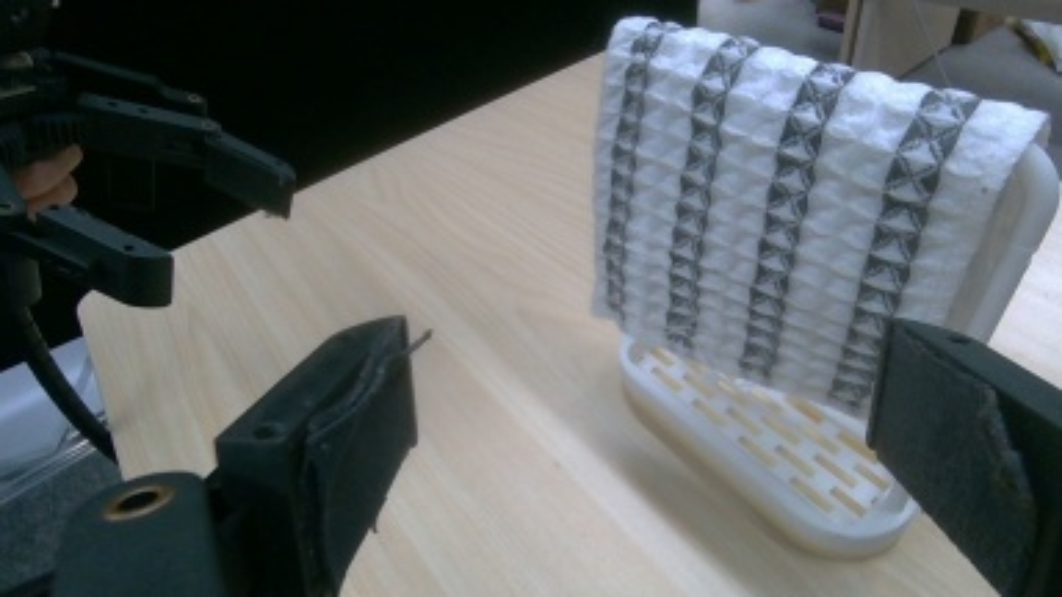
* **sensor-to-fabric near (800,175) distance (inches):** 7.2
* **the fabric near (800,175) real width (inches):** 5.2
